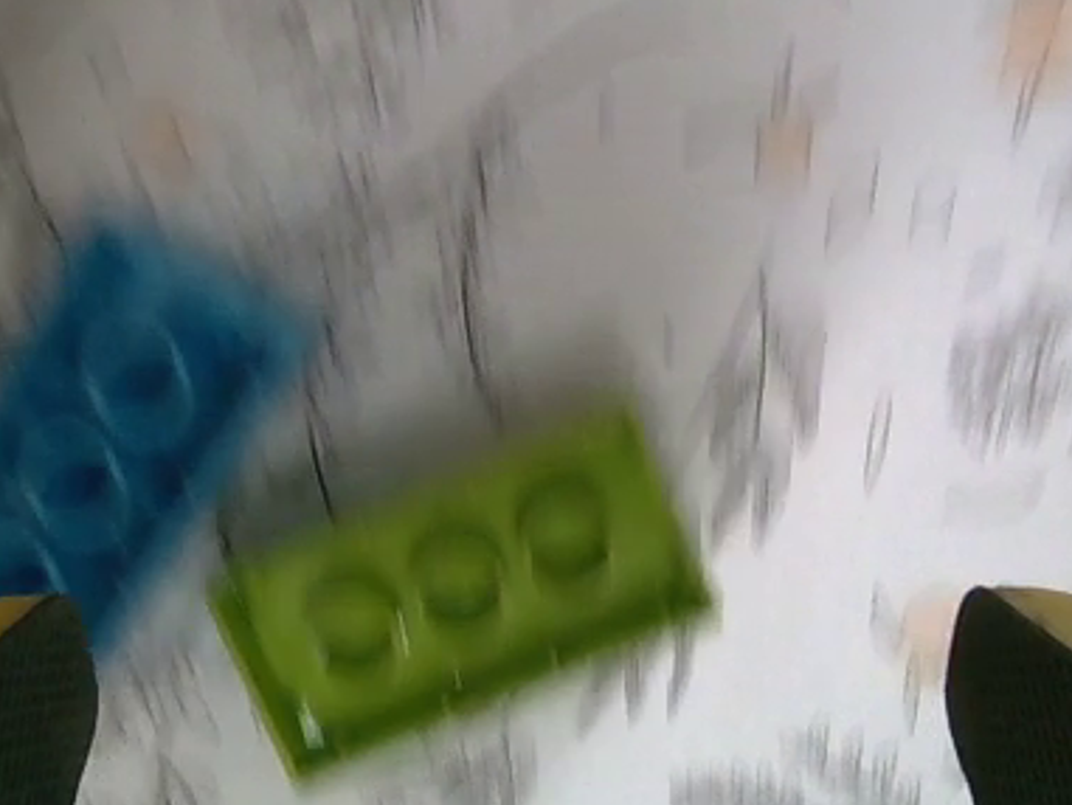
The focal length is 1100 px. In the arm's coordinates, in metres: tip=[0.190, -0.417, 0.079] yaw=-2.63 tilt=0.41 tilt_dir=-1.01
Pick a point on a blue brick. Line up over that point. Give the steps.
Blue brick: at (88, 457)
Going straight down, the gripper lands at: (523, 481)
Error right in the picture ≈ -0.055 m
Error up in the picture ≈ 0.007 m
Picture right, in the arm's axes = (cos(yaw), sin(yaw)) = (cos(-2.63), sin(-2.63)) = (-0.872, -0.490)
Picture up, in the arm's axes = (-sin(yaw), cos(yaw)) = (0.490, -0.872)
Move = error right × picture right + error up × picture up = -0.055 × (-0.872, -0.490) + 0.007 × (0.490, -0.872) = (0.051, 0.021) m
Target = tip + move = (0.190, -0.417) + (0.051, 0.021) = (0.241, -0.396) m
Distance to move = √(0.051² + 0.021²) = 0.055 m
Lined up before the move (within 0.02 m)? 0.055 ≥ 0.02, so no
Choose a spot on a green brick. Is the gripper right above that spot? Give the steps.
Green brick: at (457, 586)
Going straight down, the gripper lands at: (523, 481)
Error right in the picture ≈ -0.010 m
Error up in the picture ≈ -0.015 m
Picture right, in the arm's axes = (cos(yaw), sin(yaw)) = (cos(-2.63), sin(-2.63)) = (-0.872, -0.490)
Picture up, in the arm's axes = (-sin(yaw), cos(yaw)) = (0.490, -0.872)
Move = error right × picture right + error up × picture up = -0.010 × (-0.872, -0.490) + (-0.015) × (0.490, -0.872) = (0.001, 0.018) m
Target = tip + move = (0.190, -0.417) + (0.001, 0.018) = (0.191, -0.399) m
Distance to move = √(0.001² + 0.018²) = 0.018 m
Lined up (within 0.02 m)? 0.018 < 0.02, so yes
